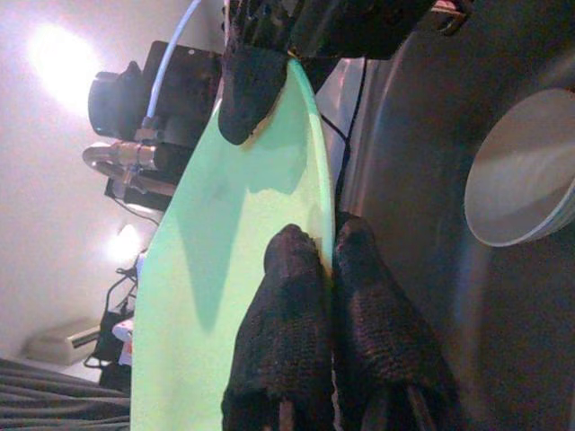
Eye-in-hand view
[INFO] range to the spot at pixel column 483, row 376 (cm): 41
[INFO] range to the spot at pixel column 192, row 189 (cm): 23
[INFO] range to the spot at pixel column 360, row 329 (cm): 6
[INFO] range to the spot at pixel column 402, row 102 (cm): 49
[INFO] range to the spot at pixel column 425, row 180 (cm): 49
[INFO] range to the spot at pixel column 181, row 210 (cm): 25
